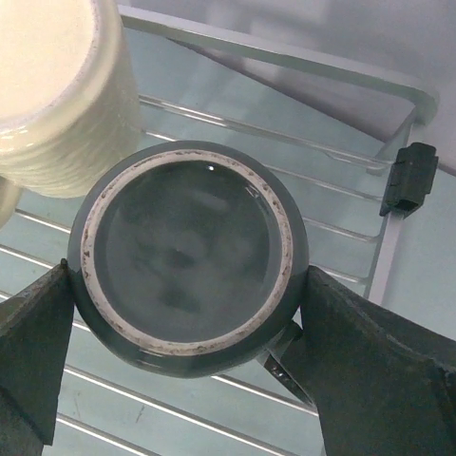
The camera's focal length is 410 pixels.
### Euclidean distance, fingertips → the cream mug seen at (12, 76) in metres?
I'd put it at 0.107 m.

